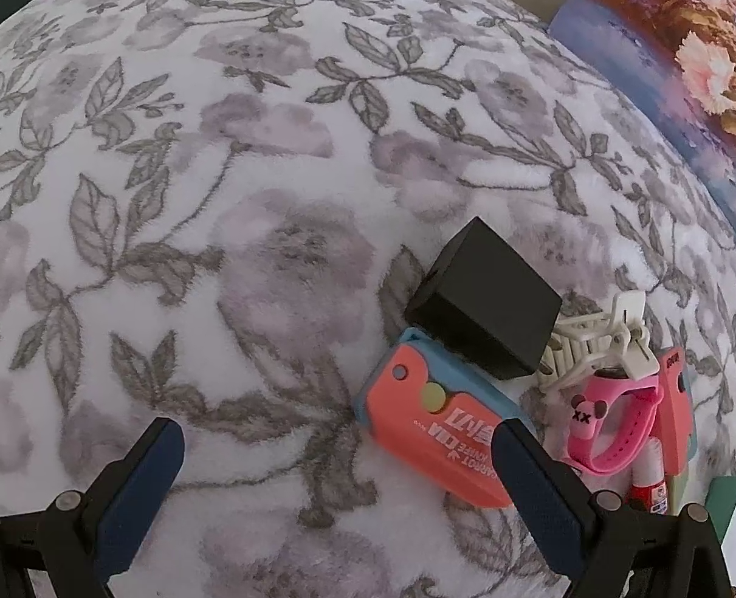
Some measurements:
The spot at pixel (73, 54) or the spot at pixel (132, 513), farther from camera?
spot at pixel (73, 54)
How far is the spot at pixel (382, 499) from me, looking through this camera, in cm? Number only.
12.6
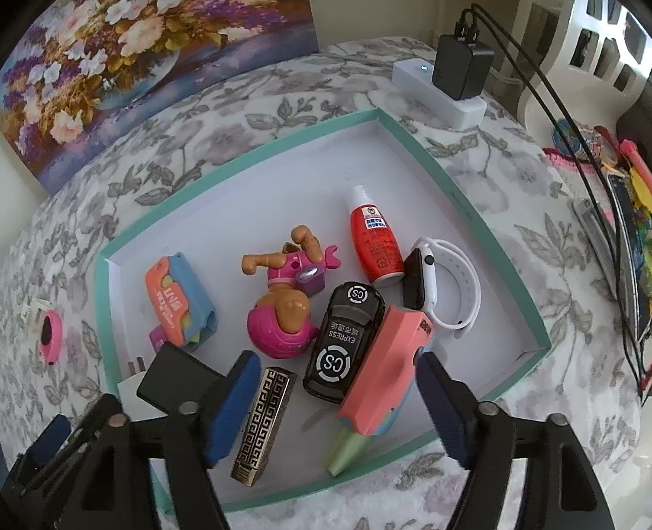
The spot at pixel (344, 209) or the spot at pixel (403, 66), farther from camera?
spot at pixel (403, 66)
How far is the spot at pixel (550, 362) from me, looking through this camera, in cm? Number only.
13.8
